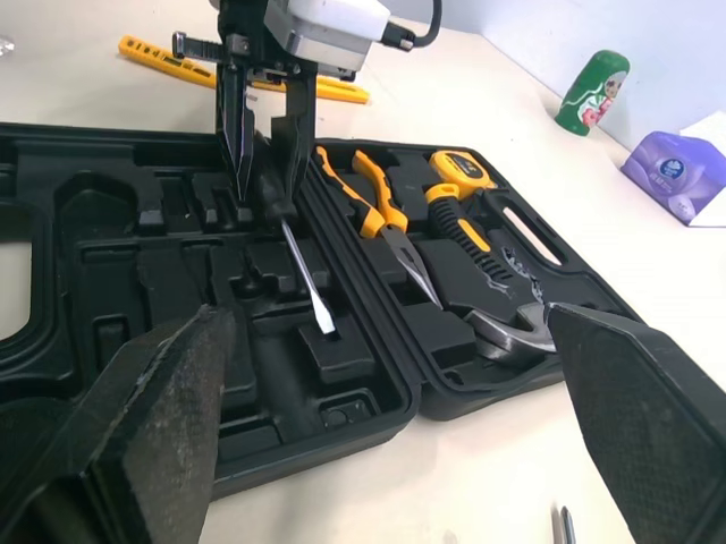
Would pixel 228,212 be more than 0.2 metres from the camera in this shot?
Yes.
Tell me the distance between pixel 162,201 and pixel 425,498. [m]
Best guess: 0.210 metres.
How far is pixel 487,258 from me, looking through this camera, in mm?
Approximately 294 millimetres.
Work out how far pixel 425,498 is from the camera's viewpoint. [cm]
Maybe 19.6 centimetres.
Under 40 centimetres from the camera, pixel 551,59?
No.
